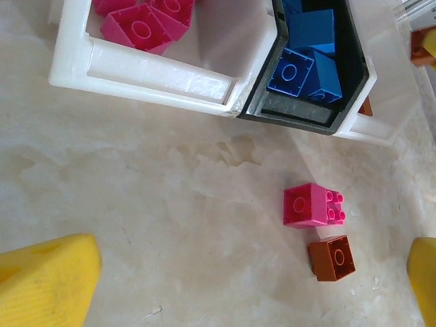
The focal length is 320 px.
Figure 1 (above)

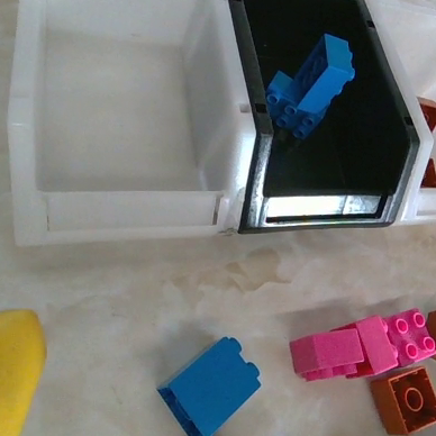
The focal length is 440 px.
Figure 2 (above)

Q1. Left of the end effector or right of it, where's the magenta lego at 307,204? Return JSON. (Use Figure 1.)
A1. {"result": "right"}

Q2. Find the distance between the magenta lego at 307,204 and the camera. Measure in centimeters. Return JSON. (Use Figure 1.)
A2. {"result_cm": 25.6}

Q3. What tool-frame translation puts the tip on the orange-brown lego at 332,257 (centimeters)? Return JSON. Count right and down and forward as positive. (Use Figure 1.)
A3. {"right_cm": 6.6, "down_cm": 13.5, "forward_cm": 12.4}

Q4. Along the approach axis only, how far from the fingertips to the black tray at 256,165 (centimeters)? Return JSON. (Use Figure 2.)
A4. {"result_cm": 16.1}

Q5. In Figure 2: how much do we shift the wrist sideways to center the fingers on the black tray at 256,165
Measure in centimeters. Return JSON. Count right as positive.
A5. {"right_cm": -0.4}

